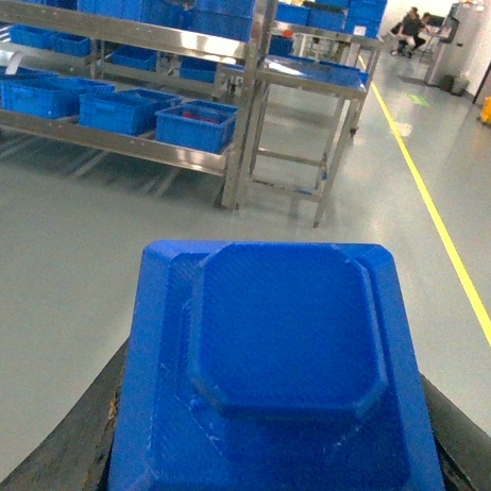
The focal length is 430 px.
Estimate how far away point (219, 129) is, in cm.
211.2
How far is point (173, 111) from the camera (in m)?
2.386
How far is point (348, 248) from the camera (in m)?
0.076
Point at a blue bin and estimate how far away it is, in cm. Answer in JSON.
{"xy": [278, 385], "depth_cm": 6.1}
